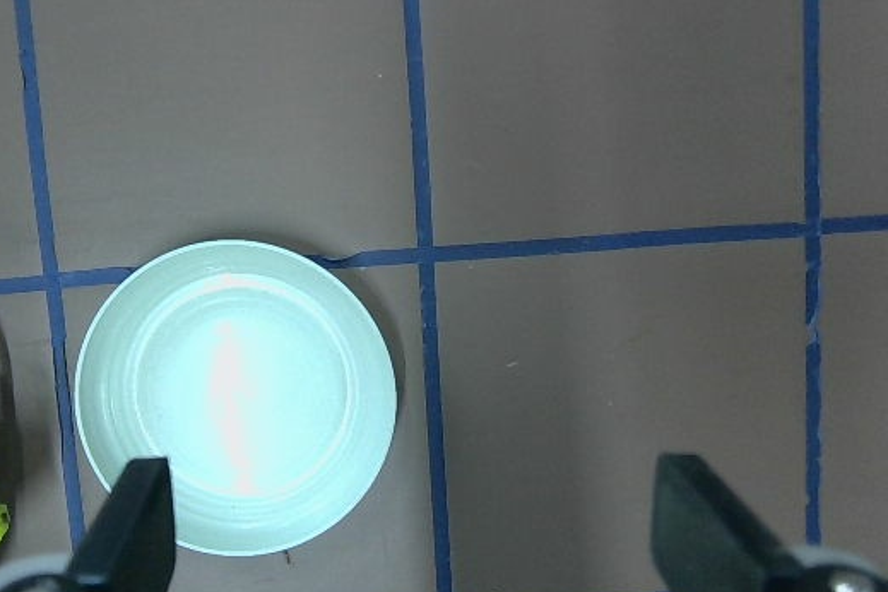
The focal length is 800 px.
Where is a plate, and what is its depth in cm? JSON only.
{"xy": [235, 363], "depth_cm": 50.7}
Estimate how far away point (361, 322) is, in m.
0.489
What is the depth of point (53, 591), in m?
0.101
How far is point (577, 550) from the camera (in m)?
0.519
